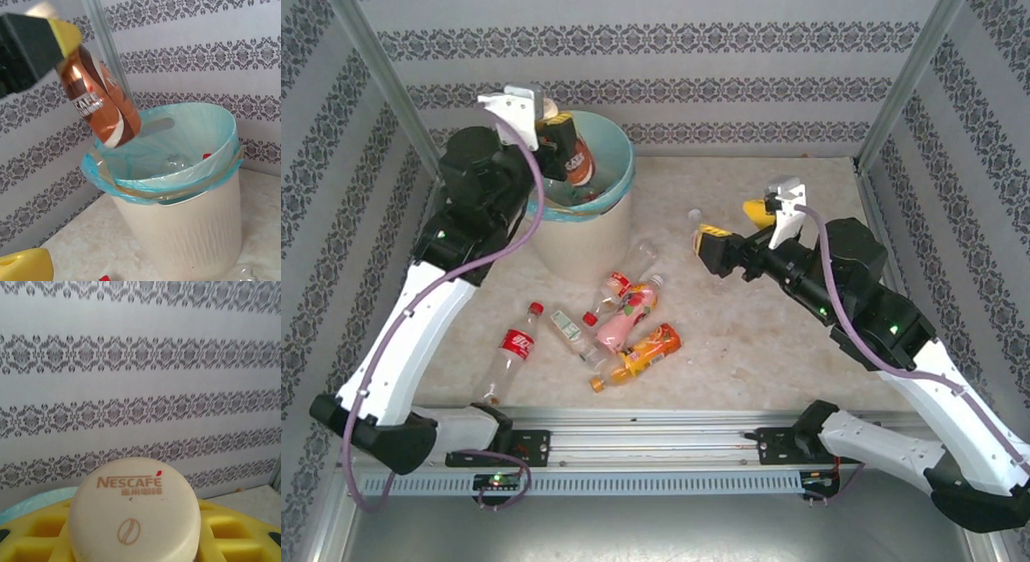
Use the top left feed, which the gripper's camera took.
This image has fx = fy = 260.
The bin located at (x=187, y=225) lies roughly 34 cm from the fingertips.
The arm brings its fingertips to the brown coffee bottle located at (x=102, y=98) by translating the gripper 8 cm left, 1 cm up and 22 cm forward.
